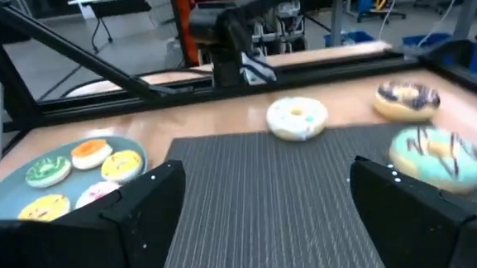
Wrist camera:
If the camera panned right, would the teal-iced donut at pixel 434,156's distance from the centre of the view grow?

no

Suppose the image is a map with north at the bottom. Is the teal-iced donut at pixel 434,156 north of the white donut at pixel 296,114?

yes

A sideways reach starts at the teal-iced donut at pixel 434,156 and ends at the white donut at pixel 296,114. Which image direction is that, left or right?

left

